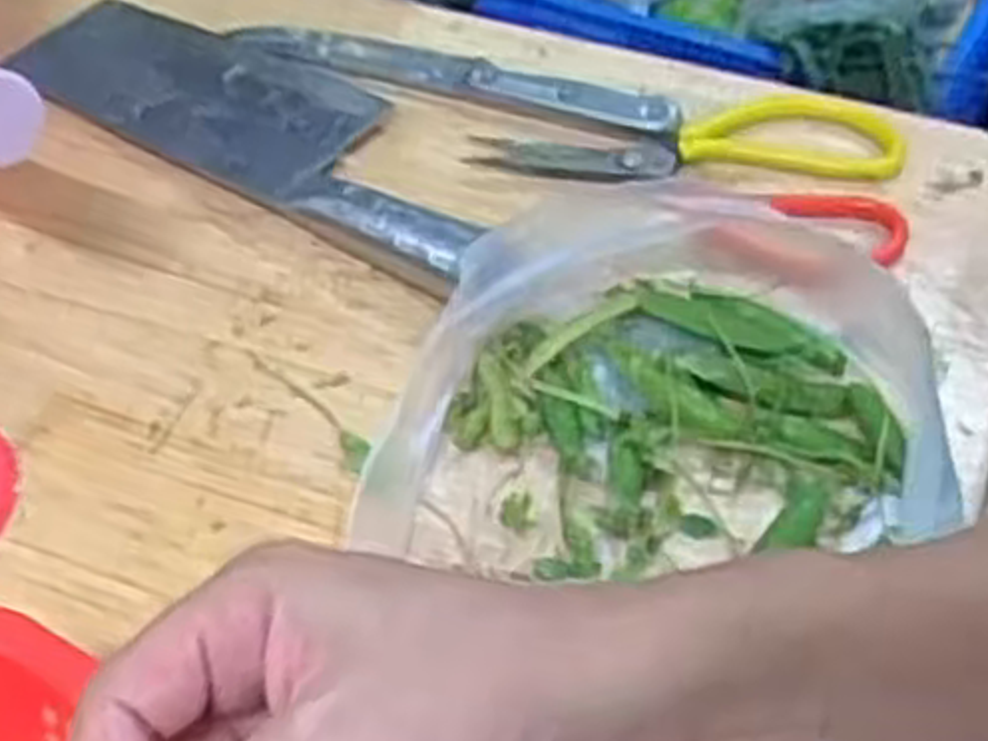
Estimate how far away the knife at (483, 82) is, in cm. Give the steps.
Opposite edges: (237, 30), (683, 125)
Physical size across the line of sight ≈ 22.8 cm
Apparent size = sqrt((683 - 237)^2 + (125 - 30)^2) = 456 px
Focal length ≈ 1430 px
Depth = focal length * physical size / apparent size = 1430 * 22.8 / 456 = 71.5 cm
